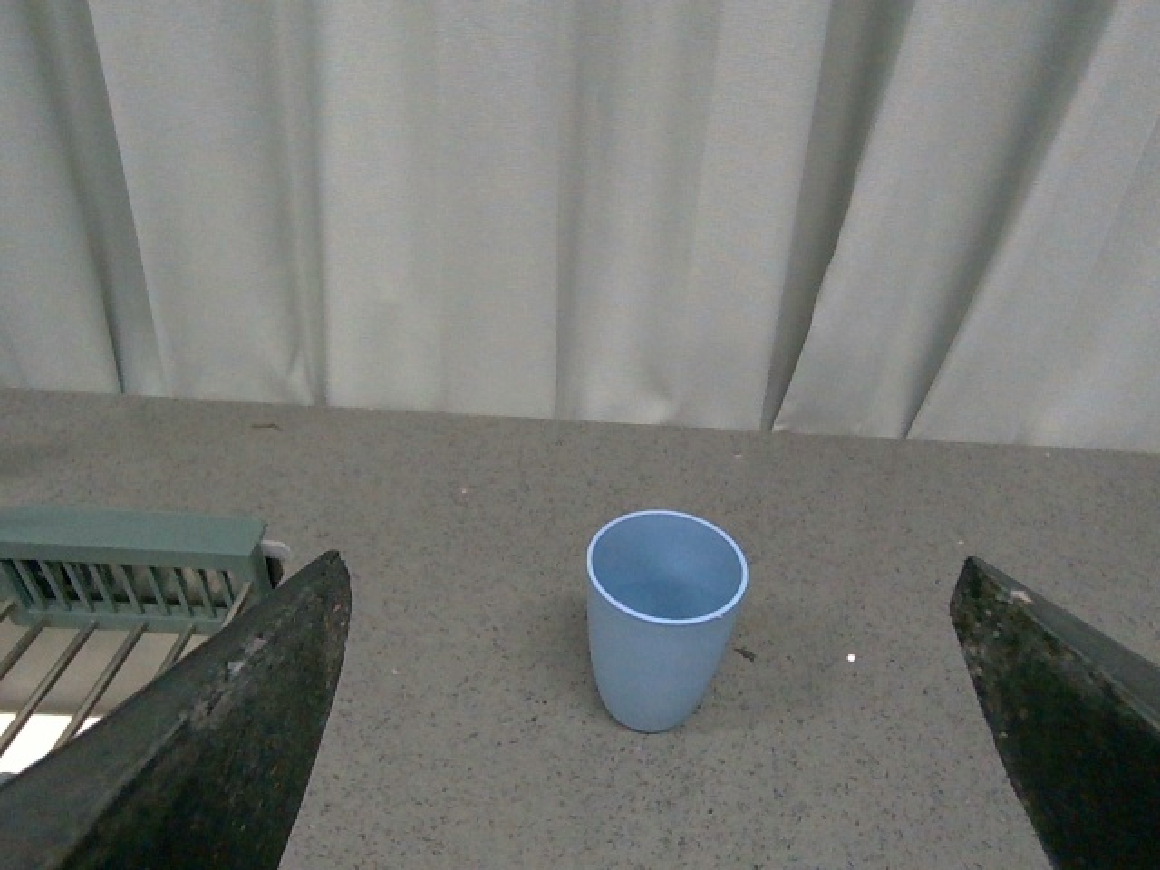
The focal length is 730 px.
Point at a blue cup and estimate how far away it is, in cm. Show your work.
Pixel: (666, 571)
Endpoints: (667, 512), (667, 729)
Size in the image = 729 - 512 = 217 px
Physical size ~ 11.5 cm
Depth = focal length * physical size / size in the image = 730 * 11.5 / 217 = 38.7 cm
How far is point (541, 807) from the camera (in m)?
0.355
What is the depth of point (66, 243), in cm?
60.8
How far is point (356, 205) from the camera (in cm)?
58.1
